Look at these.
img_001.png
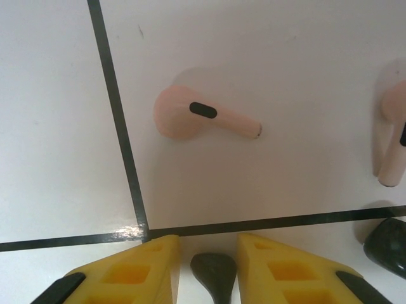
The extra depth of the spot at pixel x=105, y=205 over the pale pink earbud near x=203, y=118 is one inch.
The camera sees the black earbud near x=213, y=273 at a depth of three inches.
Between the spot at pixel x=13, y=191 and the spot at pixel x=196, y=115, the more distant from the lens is the spot at pixel x=13, y=191.
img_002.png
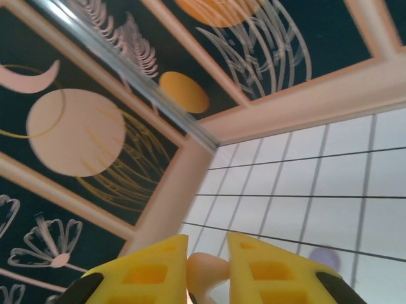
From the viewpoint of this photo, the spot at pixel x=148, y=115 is thirty-three inches away.
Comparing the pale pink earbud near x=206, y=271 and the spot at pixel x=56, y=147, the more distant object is the spot at pixel x=56, y=147.
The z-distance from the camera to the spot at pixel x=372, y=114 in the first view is three inches.
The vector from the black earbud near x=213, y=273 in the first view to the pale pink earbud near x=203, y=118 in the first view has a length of two inches.
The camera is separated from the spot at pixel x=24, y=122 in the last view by twenty-five inches.
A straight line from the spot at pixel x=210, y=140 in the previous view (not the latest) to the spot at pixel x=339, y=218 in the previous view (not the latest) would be two inches long.
